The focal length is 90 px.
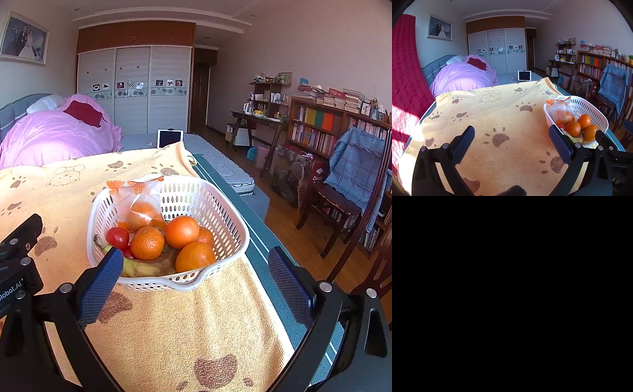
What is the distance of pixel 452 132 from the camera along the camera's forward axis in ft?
0.763

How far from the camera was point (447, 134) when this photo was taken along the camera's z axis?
223 mm

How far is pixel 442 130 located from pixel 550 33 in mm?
4287

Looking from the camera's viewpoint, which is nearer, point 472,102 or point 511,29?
point 472,102

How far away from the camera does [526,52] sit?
345.2 cm

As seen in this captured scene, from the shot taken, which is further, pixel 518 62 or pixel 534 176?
pixel 518 62

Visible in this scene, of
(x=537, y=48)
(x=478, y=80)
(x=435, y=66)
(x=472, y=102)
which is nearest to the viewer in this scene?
(x=472, y=102)

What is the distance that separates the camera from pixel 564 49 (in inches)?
93.11

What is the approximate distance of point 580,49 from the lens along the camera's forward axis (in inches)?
58.57

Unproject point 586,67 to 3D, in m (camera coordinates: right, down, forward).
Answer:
(1.750, -0.743, 1.550)

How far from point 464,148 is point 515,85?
45.5 cm

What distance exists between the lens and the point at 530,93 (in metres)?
0.415

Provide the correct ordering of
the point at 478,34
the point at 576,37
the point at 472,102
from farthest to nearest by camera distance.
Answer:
1. the point at 478,34
2. the point at 576,37
3. the point at 472,102

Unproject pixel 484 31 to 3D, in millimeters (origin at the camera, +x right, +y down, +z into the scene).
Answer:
(-1091, -2726, 2868)

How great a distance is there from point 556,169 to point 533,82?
45.6 centimetres

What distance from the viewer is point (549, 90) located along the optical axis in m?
0.440

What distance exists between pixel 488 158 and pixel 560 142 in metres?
0.169

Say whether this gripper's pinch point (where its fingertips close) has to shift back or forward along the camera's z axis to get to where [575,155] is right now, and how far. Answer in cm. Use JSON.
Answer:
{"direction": "back", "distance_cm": 8.3}

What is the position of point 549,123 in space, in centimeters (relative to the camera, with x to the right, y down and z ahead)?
(8.8, 5.6, 19.8)

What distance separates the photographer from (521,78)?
1536 mm

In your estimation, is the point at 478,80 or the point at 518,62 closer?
the point at 478,80

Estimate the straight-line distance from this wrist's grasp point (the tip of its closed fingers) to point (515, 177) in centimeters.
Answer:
11.8

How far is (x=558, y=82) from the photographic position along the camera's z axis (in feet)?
9.095

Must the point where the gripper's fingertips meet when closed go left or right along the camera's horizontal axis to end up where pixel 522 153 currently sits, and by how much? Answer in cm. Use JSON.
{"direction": "right", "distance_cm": 2.6}

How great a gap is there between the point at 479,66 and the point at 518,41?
2.442m

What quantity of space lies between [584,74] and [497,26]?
3.475 metres

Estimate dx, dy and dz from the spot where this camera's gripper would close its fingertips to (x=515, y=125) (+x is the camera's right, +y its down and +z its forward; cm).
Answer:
(1.0, 4.1, 13.2)
